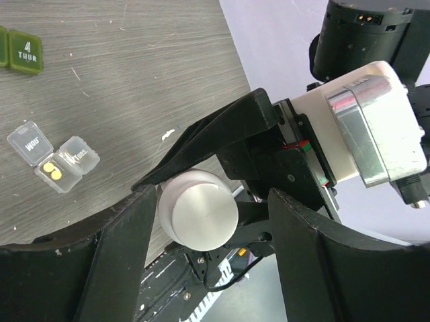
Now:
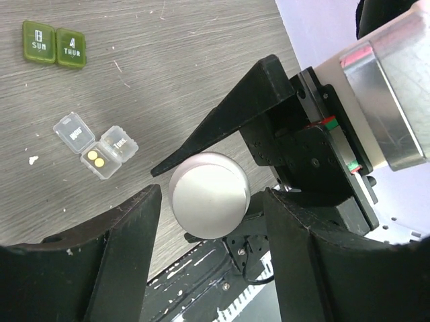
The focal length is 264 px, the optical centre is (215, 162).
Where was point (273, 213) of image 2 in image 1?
on the gripper
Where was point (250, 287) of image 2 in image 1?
[209, 294]
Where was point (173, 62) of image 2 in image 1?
[133, 73]
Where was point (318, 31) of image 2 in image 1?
[264, 54]
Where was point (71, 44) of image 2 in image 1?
[26, 48]
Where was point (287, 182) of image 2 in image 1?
[256, 193]
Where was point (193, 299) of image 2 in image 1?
[155, 312]
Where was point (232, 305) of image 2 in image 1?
[193, 314]
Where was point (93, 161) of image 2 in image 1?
[49, 173]
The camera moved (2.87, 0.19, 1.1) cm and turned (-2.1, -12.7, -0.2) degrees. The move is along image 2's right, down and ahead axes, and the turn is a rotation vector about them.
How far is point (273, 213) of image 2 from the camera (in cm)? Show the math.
In image 1: it moves with the camera, so can't triangulate
Depth by eye ≈ 12.8 cm
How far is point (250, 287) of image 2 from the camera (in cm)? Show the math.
In image 1: (209, 294)
Lens distortion: small
Without the rotation = (209, 294) rotated by (2.1, 12.7, 0.2) degrees = (267, 285)
Shift in x = 267 - 250 = 17 px
Pixels from centre = 267 - 215 = 52 px
Depth = (focal length × move right - pixels from centre × move ahead) / shift = (264 × 2.87 - 52 × 1.1) / 17 = (757.68 - 57.2) / 17 = 700.48 / 17 = 41.2 cm
